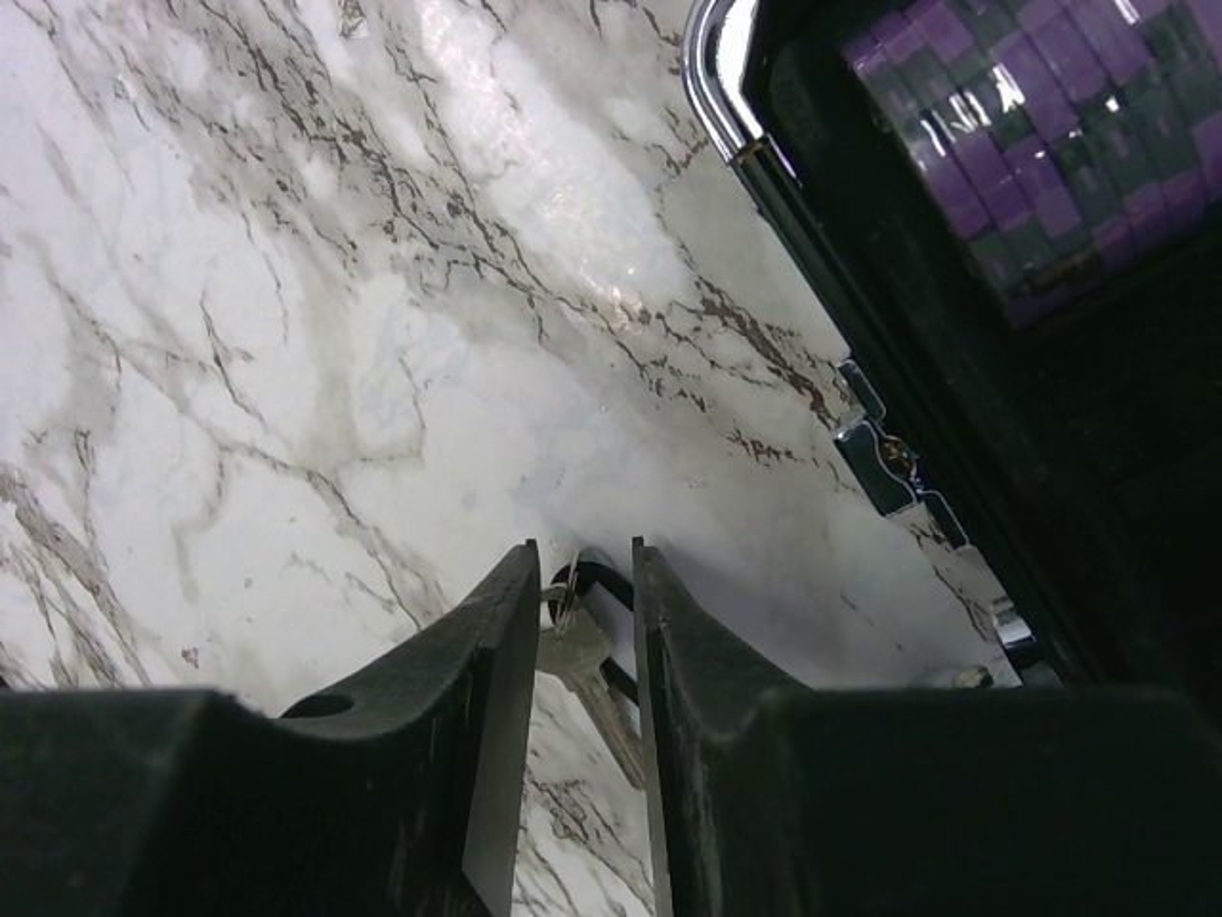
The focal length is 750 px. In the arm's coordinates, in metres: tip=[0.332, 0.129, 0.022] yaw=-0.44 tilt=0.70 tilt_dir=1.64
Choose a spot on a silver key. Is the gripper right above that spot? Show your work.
Silver key: at (575, 648)
Going straight down, the gripper lands at: (601, 547)
Gap right in the image ≈ -0.005 m
Gap up in the image ≈ -0.022 m
Image right, in the arm's axes = (cos(yaw), sin(yaw)) = (cos(-0.44), sin(-0.44)) = (0.905, -0.426)
Image up, in the arm's axes = (-sin(yaw), cos(yaw)) = (0.426, 0.905)
Move = gap right × image right + gap up × image up = -0.005 × (0.905, -0.426) + (-0.022) × (0.426, 0.905) = (-0.014, -0.018) m
New position = tip + move = (0.332, 0.129) + (-0.014, -0.018) = (0.318, 0.111) m
Length of the move = √((-0.014)² + (-0.018)²) = 0.023 m
Lined up (within 0.02 m)? 0.023 ≥ 0.02, so no
